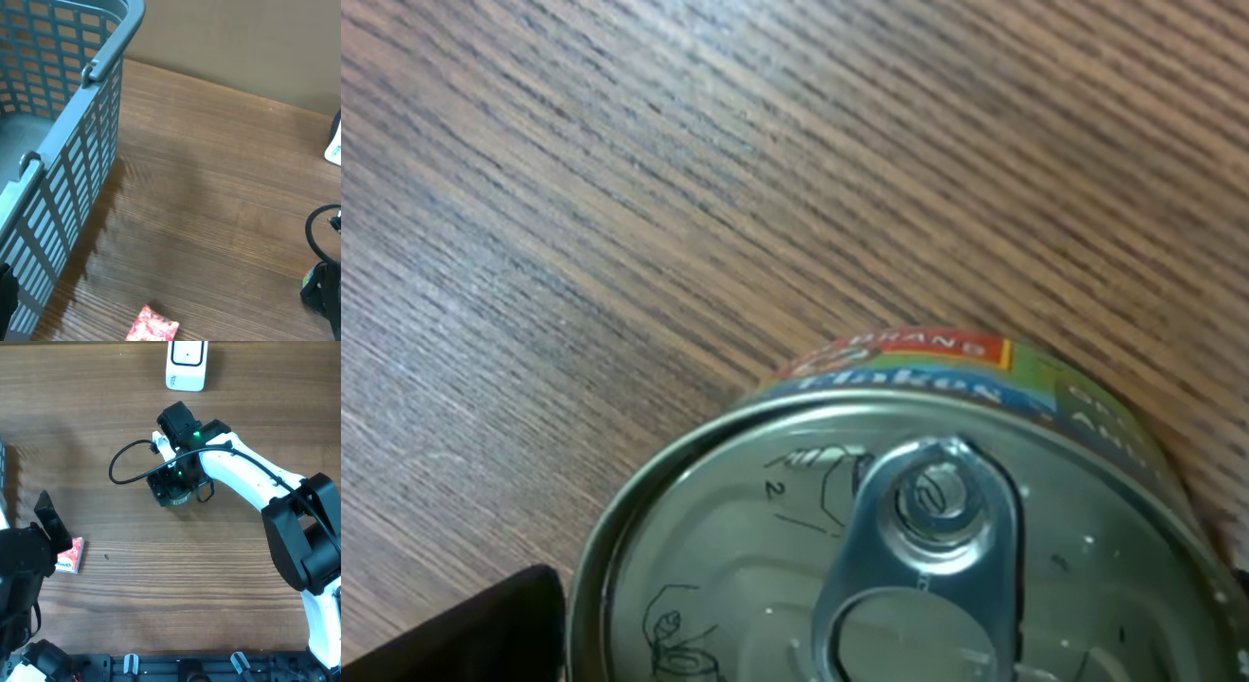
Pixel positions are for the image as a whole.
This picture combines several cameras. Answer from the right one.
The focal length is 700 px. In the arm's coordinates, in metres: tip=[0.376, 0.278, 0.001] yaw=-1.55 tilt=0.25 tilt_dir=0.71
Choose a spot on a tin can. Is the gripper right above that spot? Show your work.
Tin can: at (916, 574)
Where the gripper would land: (884, 602)
Error right in the image ≈ 0.006 m
Error up in the image ≈ 0.017 m
Image right, in the arm's axes = (cos(yaw), sin(yaw)) = (cos(-1.55), sin(-1.55)) = (0.021, -1.000)
Image up, in the arm's axes = (-sin(yaw), cos(yaw)) = (1.000, 0.021)
Move = error right * image right + error up * image up = 0.006 * (0.021, -1.000) + 0.017 * (1.000, 0.021) = (0.017, -0.006) m
Goal = tip + move = (0.376, 0.278) + (0.017, -0.006) = (0.393, 0.272) m
Distance to move = sqrt(0.017^2 + (-0.006)^2) = 0.018 m
Lined up (within 0.02 m)? 0.018 < 0.02, so yes
